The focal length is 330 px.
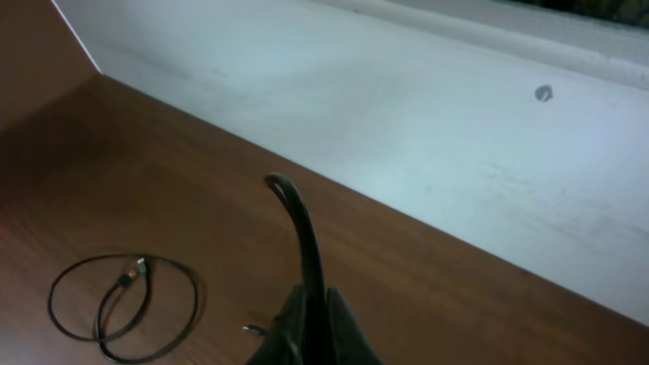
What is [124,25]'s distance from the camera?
0.713m

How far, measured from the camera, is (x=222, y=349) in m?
0.513

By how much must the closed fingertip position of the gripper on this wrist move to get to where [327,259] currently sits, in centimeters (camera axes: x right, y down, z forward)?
(1.0, 10.5, 50.7)

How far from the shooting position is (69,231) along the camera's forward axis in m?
0.639

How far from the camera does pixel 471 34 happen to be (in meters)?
0.365

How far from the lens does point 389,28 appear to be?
40.6 centimetres

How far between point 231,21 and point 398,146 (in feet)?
1.120

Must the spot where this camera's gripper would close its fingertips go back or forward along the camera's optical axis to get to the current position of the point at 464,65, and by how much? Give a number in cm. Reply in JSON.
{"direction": "forward", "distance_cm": 29.3}

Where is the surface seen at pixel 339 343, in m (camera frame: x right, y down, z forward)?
(0.003, 0.030, 0.061)

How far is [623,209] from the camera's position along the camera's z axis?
40.9 cm

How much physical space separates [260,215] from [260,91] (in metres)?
0.241

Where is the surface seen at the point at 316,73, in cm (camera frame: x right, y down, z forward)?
(-0.7, -17.1, 51.9)

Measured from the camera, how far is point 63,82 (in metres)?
0.872

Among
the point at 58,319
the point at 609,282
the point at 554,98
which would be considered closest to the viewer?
the point at 554,98

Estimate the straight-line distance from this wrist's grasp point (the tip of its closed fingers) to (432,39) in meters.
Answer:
0.380

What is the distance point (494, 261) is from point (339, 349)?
0.631m

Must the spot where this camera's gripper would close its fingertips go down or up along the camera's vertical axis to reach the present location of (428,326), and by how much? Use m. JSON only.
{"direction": "down", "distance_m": 0.199}

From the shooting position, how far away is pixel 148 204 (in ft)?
2.223

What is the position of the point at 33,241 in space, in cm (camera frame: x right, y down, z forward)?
(-55.2, 11.4, 62.6)

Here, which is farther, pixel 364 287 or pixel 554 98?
pixel 364 287

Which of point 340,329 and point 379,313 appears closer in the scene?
point 340,329

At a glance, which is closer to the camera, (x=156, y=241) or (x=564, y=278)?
(x=564, y=278)

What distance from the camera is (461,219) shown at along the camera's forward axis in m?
0.582

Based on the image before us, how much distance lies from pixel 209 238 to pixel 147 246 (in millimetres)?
116

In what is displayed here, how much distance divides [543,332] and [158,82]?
3.112 feet

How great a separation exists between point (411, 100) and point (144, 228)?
54.7 centimetres

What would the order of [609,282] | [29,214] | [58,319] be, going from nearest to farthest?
[609,282]
[58,319]
[29,214]
